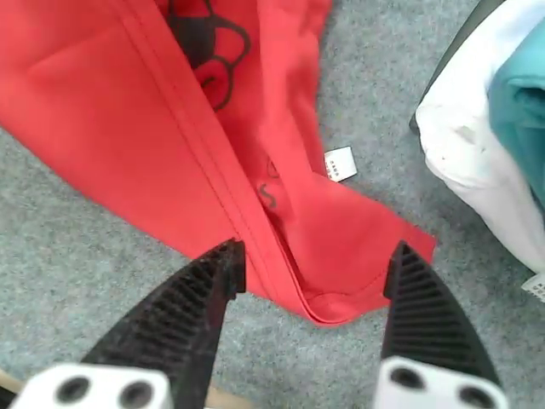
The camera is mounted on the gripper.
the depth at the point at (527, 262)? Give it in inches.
7.2
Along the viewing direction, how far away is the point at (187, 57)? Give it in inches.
7.3
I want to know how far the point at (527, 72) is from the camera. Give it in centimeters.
11.7
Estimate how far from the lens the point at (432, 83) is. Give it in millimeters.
191
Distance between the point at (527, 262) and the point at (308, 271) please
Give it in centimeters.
10.3
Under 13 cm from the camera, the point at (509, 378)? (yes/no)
No
